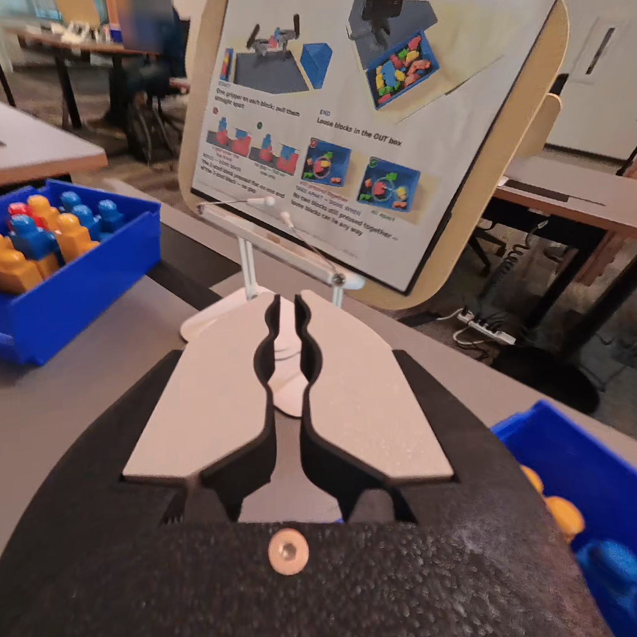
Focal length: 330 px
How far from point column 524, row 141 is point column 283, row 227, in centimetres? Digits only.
142

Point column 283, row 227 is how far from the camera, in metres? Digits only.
0.34

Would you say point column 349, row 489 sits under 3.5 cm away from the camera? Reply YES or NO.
NO

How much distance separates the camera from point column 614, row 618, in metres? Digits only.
0.27

